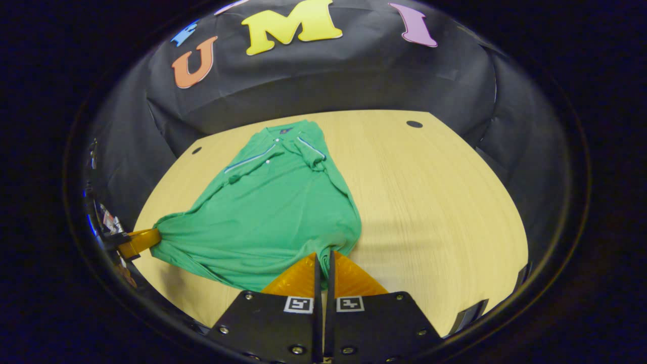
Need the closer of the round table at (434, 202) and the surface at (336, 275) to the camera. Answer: The surface at (336, 275)
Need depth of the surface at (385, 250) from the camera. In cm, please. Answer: 19.9 centimeters
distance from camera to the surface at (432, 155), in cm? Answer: 32.8 centimeters
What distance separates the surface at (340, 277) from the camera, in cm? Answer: 9.8 centimeters
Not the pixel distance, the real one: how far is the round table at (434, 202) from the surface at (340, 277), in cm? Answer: 23.6 centimeters
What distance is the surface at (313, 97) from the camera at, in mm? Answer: 515 millimeters
